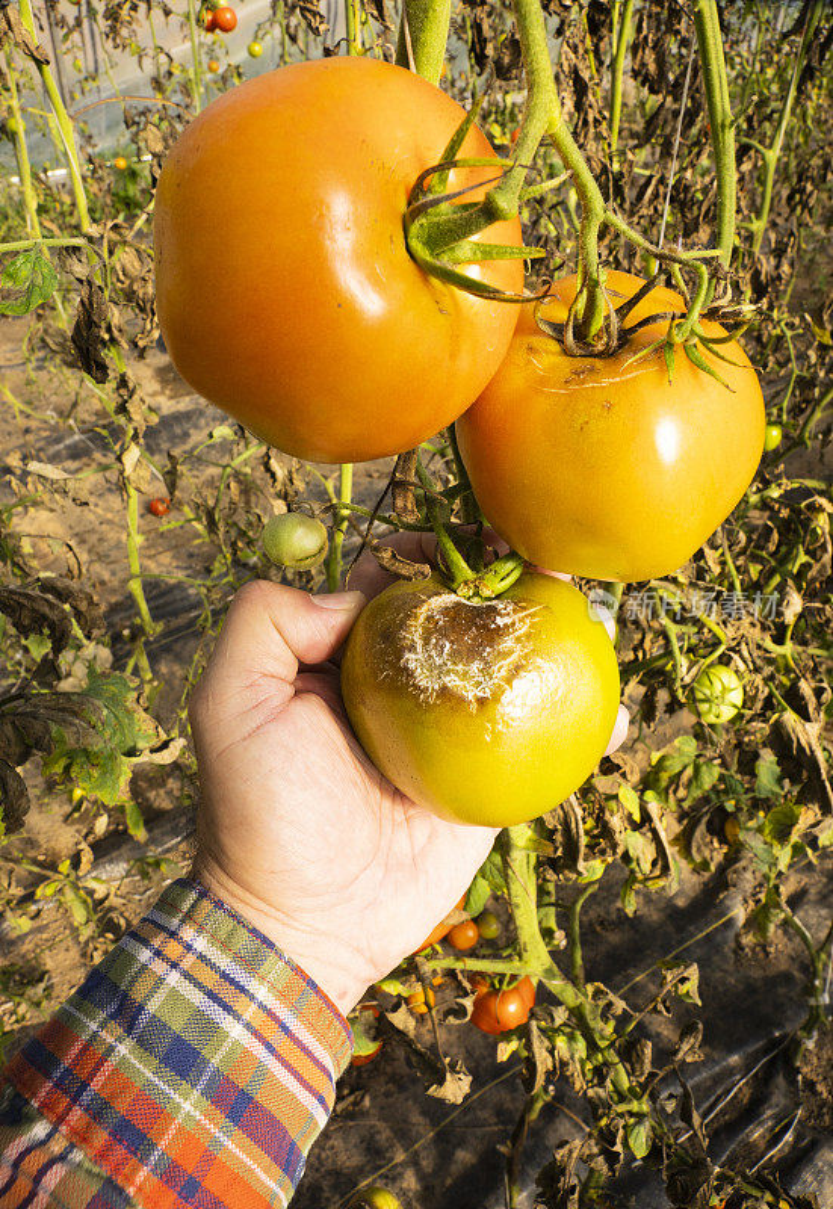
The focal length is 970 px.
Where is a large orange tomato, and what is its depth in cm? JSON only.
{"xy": [324, 263], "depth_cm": 18.6}
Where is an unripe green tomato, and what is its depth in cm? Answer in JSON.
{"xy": [481, 695], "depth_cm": 27.4}
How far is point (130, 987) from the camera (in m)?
0.311
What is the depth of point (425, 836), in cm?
40.6
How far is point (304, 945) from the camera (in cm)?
35.5
